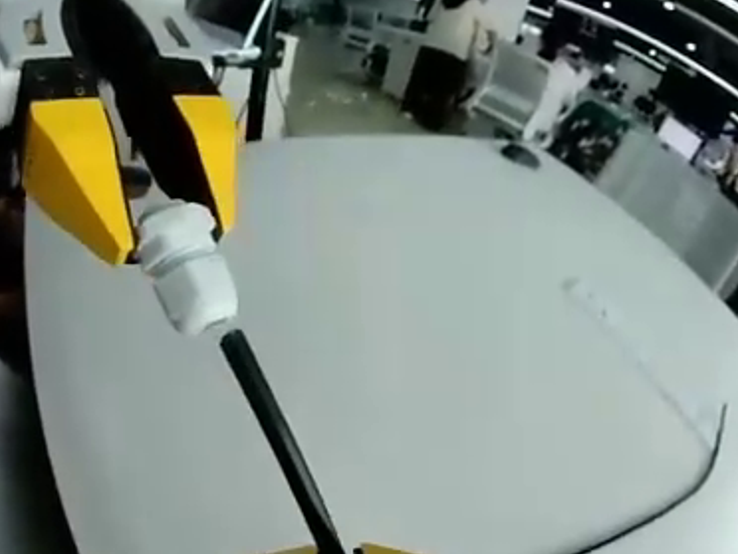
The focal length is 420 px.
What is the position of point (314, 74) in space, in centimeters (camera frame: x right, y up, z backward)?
(-52.5, 220.3, -414.0)

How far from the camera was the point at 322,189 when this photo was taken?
540mm

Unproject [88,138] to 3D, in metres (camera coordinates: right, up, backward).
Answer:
(-0.066, 0.037, -0.082)

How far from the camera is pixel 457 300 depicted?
42.7 centimetres

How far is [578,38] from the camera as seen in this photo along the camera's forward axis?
2.74 metres

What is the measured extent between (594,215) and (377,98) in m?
3.63

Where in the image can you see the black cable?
(280, 453)

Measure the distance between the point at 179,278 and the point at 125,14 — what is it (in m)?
0.12

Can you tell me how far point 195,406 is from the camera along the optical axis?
25.9cm

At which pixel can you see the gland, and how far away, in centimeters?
[183,275], 9.0 centimeters

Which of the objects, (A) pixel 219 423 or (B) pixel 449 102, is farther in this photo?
(B) pixel 449 102

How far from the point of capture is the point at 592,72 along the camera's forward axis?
287.6 centimetres

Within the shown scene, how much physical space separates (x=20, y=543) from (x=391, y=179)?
61.2 cm

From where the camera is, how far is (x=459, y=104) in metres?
3.39

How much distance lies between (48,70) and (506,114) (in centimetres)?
285.2

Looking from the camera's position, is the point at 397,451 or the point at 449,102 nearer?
the point at 397,451

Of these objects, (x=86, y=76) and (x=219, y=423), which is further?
(x=219, y=423)

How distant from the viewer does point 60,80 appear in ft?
0.27

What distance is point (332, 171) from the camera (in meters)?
0.59
